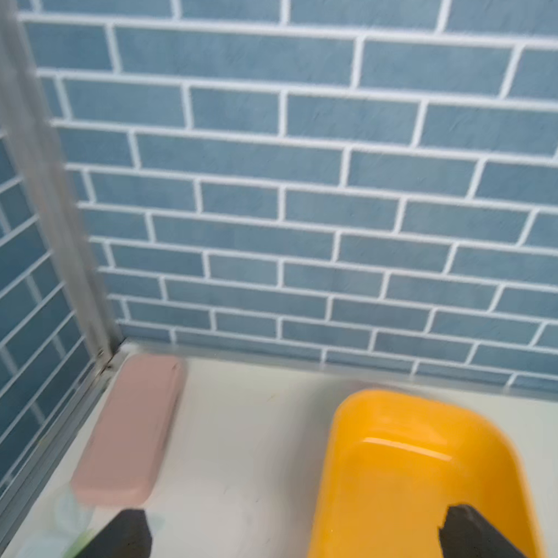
- Give the pixel coordinates of a flat pink case.
- <129, 434>
